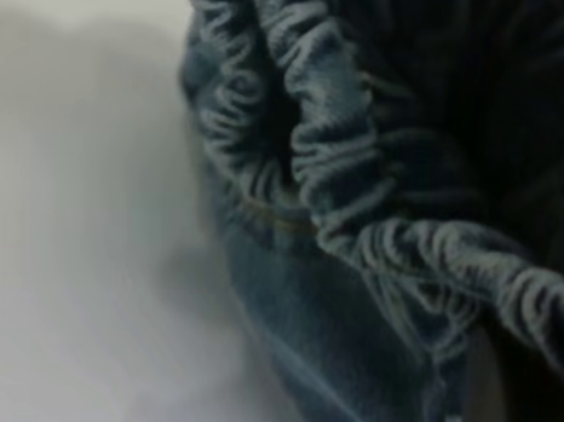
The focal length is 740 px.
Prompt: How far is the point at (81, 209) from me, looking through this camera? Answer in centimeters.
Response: 23.3 centimeters.

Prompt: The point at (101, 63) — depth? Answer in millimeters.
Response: 245 millimeters.

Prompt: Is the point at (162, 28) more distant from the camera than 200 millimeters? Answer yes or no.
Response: Yes.

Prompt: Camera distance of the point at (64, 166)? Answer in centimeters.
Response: 23.1 centimeters.

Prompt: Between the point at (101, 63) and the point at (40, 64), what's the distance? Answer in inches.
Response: 0.7 inches.

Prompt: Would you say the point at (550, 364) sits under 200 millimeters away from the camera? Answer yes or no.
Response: Yes.

